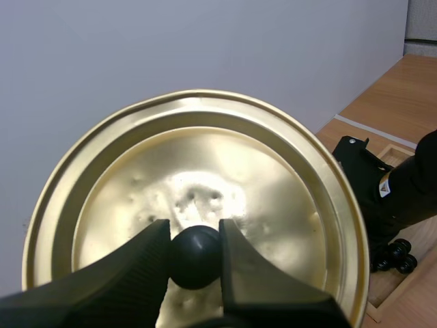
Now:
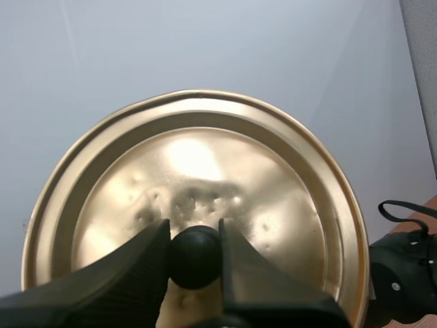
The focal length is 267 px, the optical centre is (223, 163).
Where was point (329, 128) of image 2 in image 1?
out of view
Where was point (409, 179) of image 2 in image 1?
[379, 42]
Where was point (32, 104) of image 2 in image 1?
out of view
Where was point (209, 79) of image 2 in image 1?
out of view
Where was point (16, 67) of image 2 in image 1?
out of view
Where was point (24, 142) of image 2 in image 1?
out of view
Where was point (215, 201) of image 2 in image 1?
moved
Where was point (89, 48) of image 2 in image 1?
out of view
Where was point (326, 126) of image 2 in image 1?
out of view
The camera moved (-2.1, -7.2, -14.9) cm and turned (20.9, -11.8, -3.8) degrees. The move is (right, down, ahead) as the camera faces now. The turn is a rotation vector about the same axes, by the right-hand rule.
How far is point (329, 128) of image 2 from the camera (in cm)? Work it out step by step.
In image 1: out of view, so can't triangulate
Depth: about 57.4 cm
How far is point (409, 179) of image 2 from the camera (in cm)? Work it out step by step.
In image 1: (379, 42)
Lens distortion: small
Corrected for the turn = (379, 42) rotated by (-20.9, 11.8, 3.8) degrees = (450, 150)
Disparity in x = 450 - 409 = 41 px
Pixels from centre = 450 - 223 = 227 px
Depth = (focal length * move right - pixels from centre * move ahead) / disparity = (267 * (-2.1) - 227 * (-14.9)) / 41 = (-560.7 - (-3382.3)) / 41 = 2821.6 / 41 = 68.8 cm
